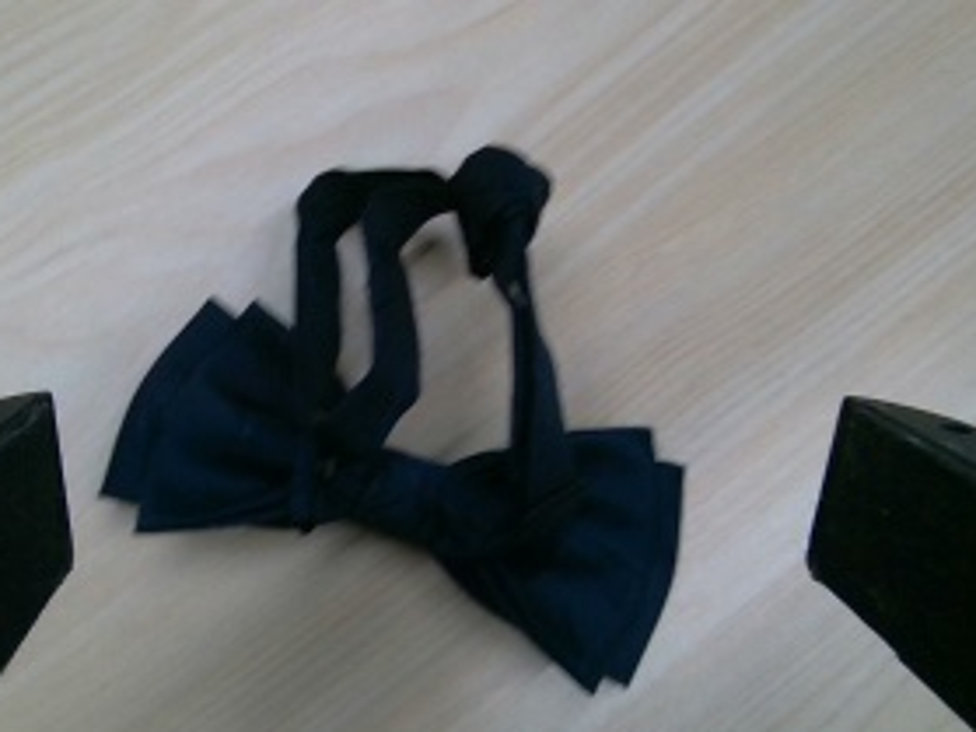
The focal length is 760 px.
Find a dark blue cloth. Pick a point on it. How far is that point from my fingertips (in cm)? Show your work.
Where the fingertips would meet: at (453, 471), depth ≈ 11.4 cm
Dark blue cloth: at (543, 516), depth ≈ 14.2 cm
Forward = object depth − fingertip depth = 14.2 − 11.4 = 2.8 cm
Right of the fingertips ≈ 1.9 cm
Down from the fingertips ≈ 1.0 cm
Distance = √(forward² + right² + down²) = √(2.8² + 1.9² + 1.0²) = 3.5 cm
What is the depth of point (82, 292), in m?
0.171
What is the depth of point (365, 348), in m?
0.170
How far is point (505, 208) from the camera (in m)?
0.139
